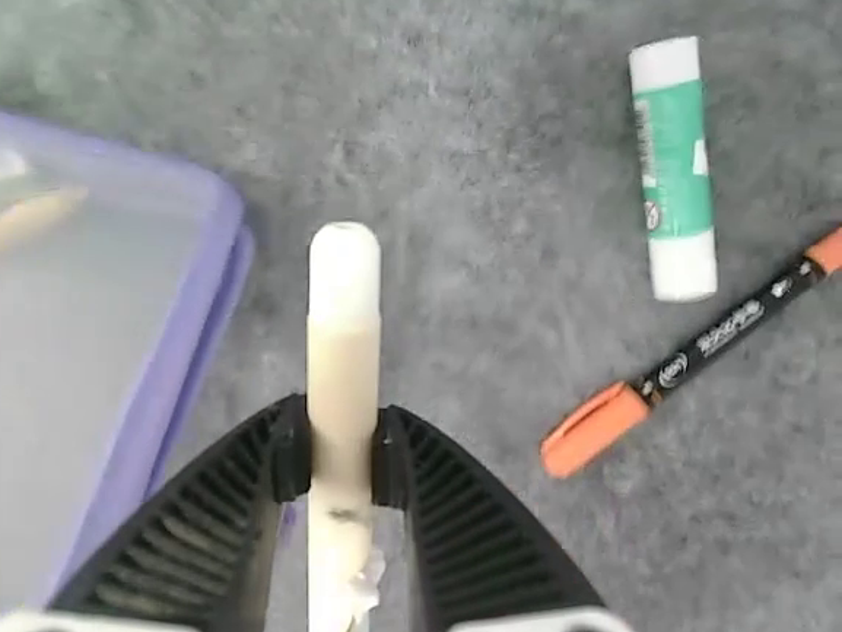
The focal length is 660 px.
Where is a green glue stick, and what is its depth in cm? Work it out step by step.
Position in the image: (664, 66)
Edges: (662, 41), (688, 299)
Apparent span = √((688 - 662)² + (299 - 41)²) = 259 px
Actual span ≈ 8.1 cm
Distance from the camera = focal length · actual span / apparent span = 660 · 8.1 / 259 = 20.6 cm
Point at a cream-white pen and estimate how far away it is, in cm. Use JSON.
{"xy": [343, 316], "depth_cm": 11.4}
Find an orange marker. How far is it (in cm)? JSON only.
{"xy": [616, 409], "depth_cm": 23.7}
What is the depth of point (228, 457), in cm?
11.0
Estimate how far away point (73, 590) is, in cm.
7.9
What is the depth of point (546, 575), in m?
0.086
